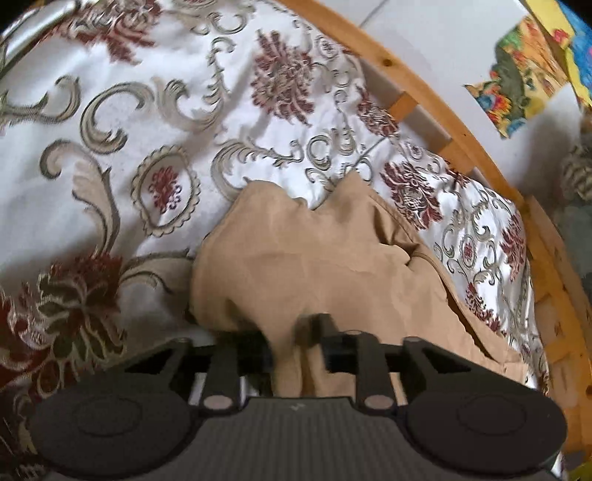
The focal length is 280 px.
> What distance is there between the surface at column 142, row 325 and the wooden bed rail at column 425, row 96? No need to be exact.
Roughly 733 mm.
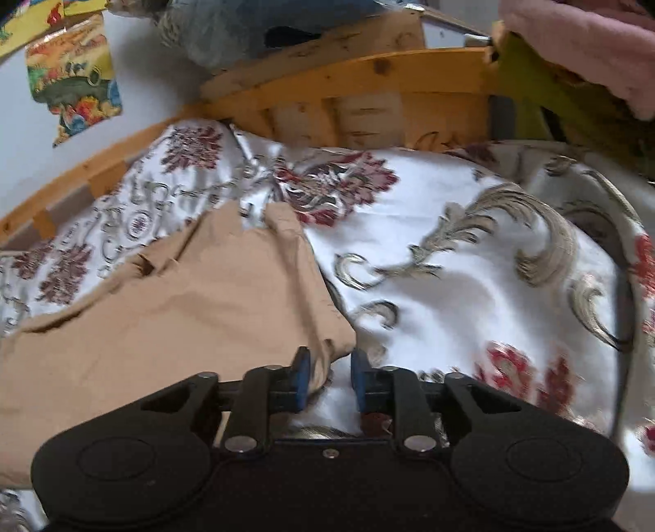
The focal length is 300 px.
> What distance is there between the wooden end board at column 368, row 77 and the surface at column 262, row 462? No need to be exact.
Roughly 422 mm.
